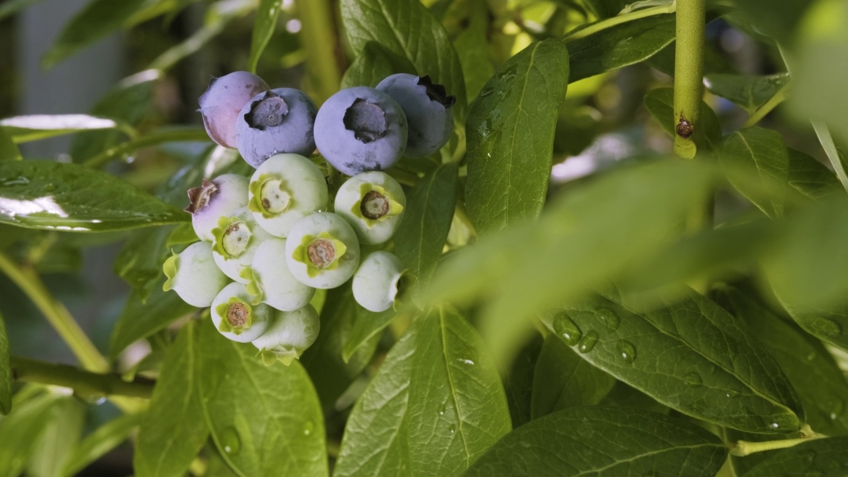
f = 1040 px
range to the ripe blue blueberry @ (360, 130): 163 mm
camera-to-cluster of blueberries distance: 163 mm
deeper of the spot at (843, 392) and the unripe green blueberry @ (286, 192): the spot at (843, 392)
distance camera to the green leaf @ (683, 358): 182 mm
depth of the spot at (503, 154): 169 mm
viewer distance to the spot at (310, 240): 159 mm
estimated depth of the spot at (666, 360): 181 mm
